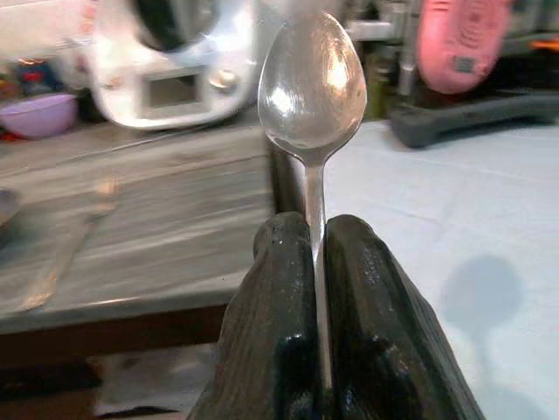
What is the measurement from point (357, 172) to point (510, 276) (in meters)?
0.193

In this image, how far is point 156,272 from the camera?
27.1 centimetres

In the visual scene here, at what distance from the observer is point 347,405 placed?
0.065m

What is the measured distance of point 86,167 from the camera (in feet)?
1.678

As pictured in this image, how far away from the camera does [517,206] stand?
280 mm

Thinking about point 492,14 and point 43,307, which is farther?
point 492,14

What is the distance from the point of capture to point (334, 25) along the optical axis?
5.10 inches

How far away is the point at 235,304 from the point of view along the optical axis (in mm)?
67

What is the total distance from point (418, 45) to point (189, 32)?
37.3 centimetres

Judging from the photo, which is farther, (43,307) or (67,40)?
(67,40)

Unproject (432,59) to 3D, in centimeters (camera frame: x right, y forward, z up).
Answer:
(19.0, 43.0, 17.6)

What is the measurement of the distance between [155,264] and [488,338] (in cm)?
23.0

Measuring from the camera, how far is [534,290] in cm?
20.4

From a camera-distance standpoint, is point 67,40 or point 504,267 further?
point 67,40

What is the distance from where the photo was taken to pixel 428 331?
0.061 meters

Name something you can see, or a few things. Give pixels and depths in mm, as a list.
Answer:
- spoon (312, 87): 123 mm

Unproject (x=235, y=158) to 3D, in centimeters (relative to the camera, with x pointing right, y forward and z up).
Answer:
(-5.5, 45.8, 5.8)

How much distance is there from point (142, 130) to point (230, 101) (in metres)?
0.181
